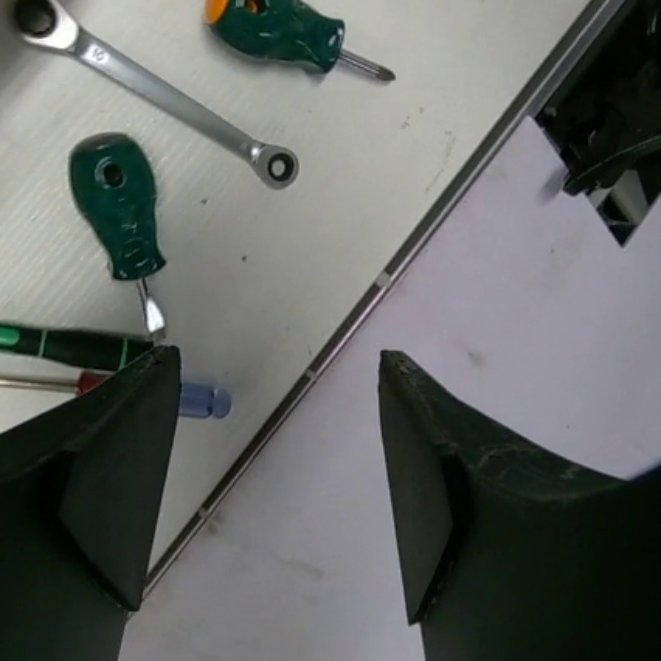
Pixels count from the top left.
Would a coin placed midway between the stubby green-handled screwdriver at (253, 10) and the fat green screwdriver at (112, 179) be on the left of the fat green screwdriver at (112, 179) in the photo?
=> no
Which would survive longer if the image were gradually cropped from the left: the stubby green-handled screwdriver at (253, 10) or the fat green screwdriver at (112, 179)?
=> the stubby green-handled screwdriver
